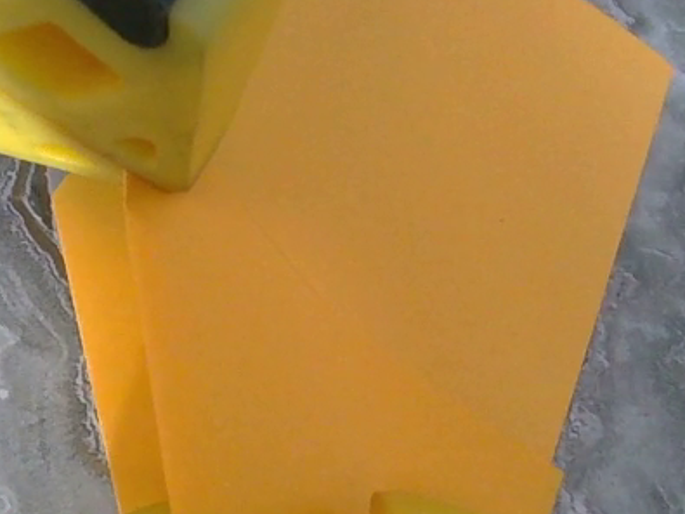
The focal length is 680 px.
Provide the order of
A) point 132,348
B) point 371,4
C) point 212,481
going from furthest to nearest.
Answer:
point 371,4 > point 132,348 > point 212,481

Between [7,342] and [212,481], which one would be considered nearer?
[212,481]

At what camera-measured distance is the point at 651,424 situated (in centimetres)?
12.4

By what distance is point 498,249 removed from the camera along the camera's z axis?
125mm

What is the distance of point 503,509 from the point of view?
10.8 cm

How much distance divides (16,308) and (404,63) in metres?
0.083

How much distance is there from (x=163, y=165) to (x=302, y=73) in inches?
2.00

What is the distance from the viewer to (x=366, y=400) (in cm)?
10.1

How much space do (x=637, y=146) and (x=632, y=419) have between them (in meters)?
0.060

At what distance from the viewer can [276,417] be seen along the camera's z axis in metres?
0.091

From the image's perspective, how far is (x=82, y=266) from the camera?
0.360 ft

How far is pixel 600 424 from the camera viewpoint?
0.122 metres

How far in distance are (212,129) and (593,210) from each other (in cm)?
8.9

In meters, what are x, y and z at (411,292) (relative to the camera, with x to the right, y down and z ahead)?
(0.011, 0.006, 0.114)

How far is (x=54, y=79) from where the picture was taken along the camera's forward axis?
0.058 m

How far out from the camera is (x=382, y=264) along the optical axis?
4.46 inches

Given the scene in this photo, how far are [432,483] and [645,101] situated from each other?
0.335 feet

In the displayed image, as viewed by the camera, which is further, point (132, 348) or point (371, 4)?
point (371, 4)

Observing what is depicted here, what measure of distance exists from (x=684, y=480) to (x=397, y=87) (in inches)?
3.35

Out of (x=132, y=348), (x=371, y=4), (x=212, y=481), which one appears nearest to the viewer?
(x=212, y=481)

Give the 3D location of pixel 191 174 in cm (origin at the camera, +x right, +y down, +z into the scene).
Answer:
(-1.8, -1.0, 7.9)

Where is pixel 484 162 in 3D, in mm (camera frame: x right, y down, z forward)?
(26, -18, 130)

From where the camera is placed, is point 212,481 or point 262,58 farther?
point 262,58
